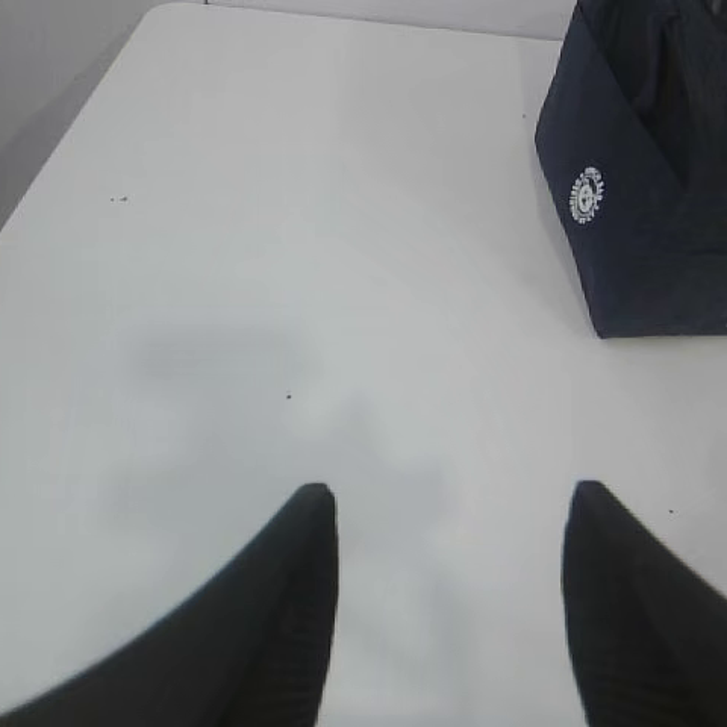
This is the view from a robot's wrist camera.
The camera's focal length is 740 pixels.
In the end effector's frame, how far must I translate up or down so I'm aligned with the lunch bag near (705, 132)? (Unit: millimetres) Up by 39 millimetres.
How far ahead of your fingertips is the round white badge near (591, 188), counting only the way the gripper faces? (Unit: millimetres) 324 millimetres.
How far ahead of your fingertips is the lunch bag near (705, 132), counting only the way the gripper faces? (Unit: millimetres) 240 millimetres.
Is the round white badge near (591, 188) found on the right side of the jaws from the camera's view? Yes.
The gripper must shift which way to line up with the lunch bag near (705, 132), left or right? Right.
